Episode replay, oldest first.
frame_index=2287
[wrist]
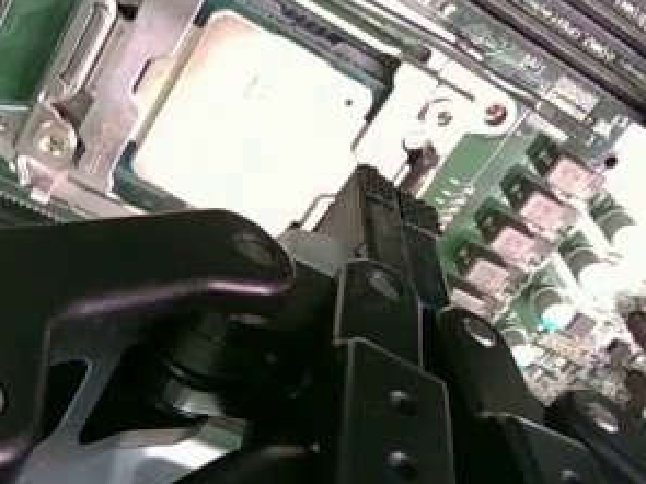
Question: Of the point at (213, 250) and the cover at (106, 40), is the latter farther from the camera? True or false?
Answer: True.

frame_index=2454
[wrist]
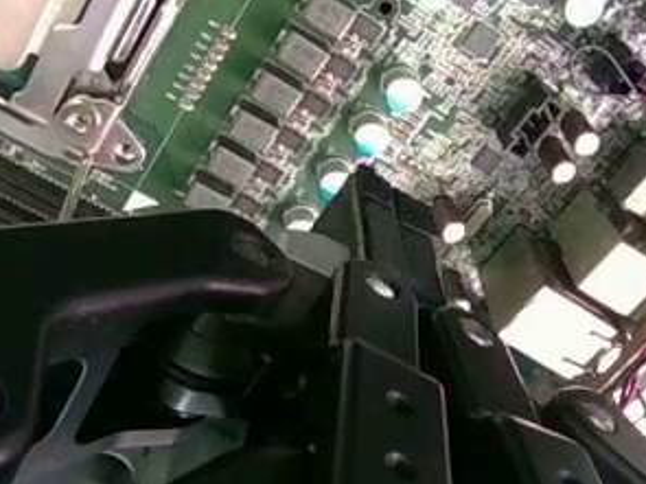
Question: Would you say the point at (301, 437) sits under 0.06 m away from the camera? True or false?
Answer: False.

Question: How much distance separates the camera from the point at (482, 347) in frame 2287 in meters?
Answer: Roughly 0.12 m.

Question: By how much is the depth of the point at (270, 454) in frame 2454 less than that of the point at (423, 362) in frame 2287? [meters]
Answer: 0.03 m.

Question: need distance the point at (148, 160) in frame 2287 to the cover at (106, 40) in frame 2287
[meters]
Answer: Roughly 0.03 m.

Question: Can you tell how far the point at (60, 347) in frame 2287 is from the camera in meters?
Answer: Roughly 0.08 m.

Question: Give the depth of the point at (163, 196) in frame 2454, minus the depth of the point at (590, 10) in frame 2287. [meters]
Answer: 0.03 m.

